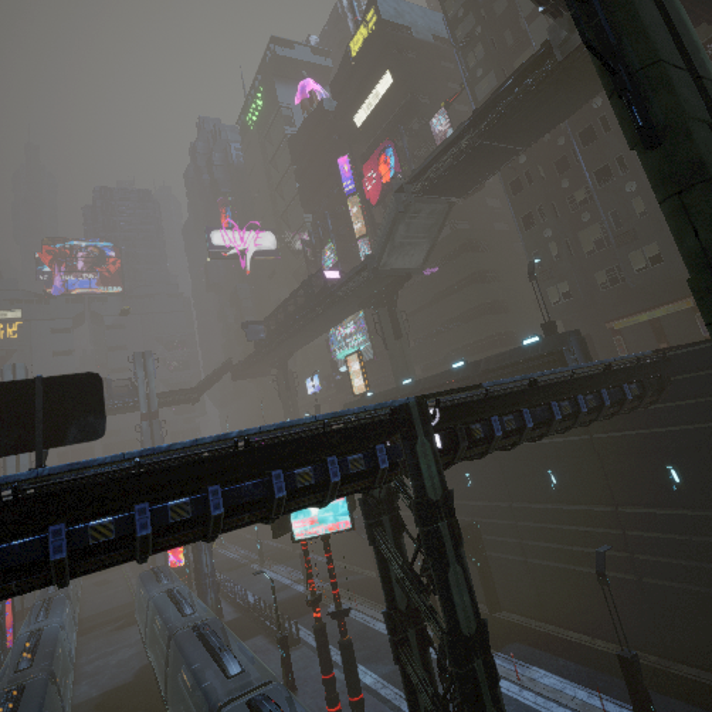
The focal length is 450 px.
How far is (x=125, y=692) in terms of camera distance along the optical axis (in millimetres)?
29928

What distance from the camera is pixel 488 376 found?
2705cm

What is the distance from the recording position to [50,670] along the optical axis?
70.8 ft

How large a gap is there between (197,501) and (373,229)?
44.3 meters

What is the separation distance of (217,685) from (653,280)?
30481 millimetres

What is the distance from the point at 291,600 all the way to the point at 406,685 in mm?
26825

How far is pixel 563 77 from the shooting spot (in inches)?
873

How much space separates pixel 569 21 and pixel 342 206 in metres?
42.7

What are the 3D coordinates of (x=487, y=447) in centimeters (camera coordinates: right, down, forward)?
(369, 253, 1344)

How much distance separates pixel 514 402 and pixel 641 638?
604 inches

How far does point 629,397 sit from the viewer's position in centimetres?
1672

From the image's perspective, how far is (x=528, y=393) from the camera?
1405cm

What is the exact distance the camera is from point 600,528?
22315mm

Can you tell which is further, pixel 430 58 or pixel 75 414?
pixel 430 58

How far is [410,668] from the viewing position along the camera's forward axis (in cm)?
1271

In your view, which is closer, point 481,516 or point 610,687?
point 610,687

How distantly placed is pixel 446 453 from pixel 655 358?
38.7ft

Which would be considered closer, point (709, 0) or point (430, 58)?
point (709, 0)

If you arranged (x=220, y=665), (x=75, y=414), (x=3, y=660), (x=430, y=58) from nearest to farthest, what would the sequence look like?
(x=75, y=414), (x=220, y=665), (x=3, y=660), (x=430, y=58)

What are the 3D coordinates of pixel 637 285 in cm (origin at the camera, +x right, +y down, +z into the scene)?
(1716, -445, 2852)

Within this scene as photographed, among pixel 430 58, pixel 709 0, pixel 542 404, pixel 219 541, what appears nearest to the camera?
pixel 542 404

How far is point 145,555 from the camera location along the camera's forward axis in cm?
865

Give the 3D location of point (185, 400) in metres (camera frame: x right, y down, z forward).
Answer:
(-23.68, 5.91, 62.08)
